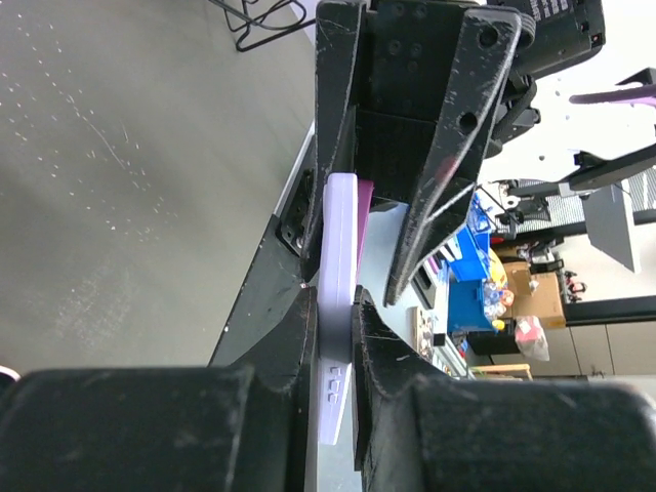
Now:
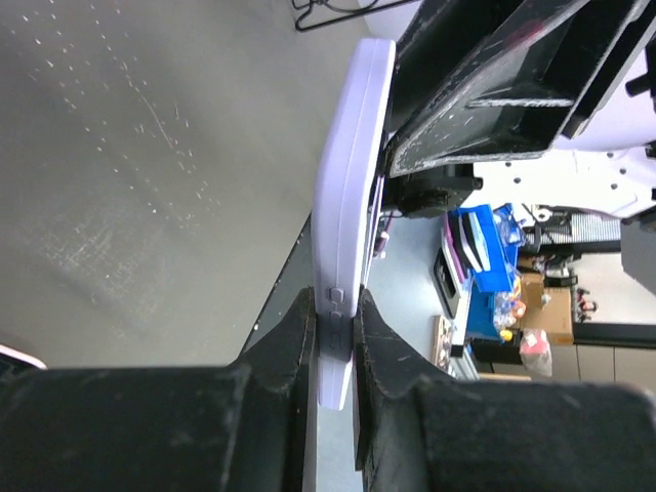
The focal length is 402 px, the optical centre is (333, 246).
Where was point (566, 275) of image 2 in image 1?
[551, 259]
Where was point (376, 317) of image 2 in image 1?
on the gripper
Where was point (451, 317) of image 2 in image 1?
[429, 307]
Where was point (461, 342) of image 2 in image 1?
[444, 331]
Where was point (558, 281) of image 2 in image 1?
[544, 266]
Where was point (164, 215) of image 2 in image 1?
[123, 231]
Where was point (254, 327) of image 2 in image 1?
[224, 329]
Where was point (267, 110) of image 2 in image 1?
[215, 127]
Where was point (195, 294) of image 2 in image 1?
[161, 302]
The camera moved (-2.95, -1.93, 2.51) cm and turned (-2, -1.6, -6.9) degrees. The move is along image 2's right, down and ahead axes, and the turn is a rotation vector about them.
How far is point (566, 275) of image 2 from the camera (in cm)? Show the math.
In image 1: (551, 259)
Lens distortion: small
Corrected for the turn = (551, 259) rotated by (2, 1.6, 6.9) degrees = (563, 272)
Disparity in x = 563 - 566 = -3 px, too small to triangulate
Depth by eye ≈ 457.7 cm
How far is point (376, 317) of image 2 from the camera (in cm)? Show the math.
In image 1: it moves with the camera, so can't triangulate
Depth by eye ≈ 11.2 cm
